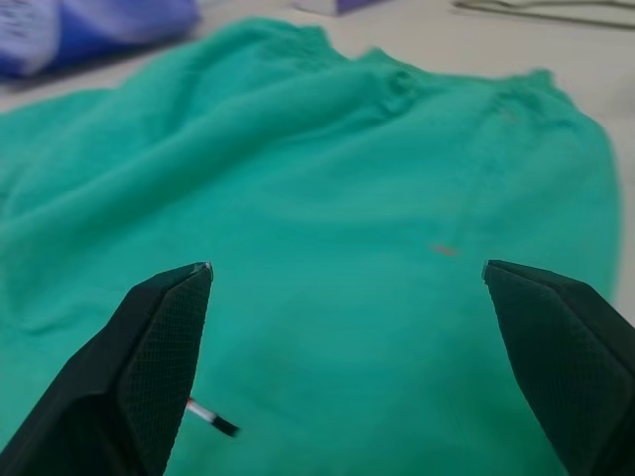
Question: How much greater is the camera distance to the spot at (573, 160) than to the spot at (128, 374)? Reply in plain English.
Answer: Taking the spot at (128, 374) as the reference, the spot at (573, 160) is farther away by 13.6 cm.

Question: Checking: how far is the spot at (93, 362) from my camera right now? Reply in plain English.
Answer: The distance between the camera and the spot at (93, 362) comes out to 6.1 cm.

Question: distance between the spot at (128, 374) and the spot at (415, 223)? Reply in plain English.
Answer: The actual distance between the spot at (128, 374) and the spot at (415, 223) is close to 14.3 cm.

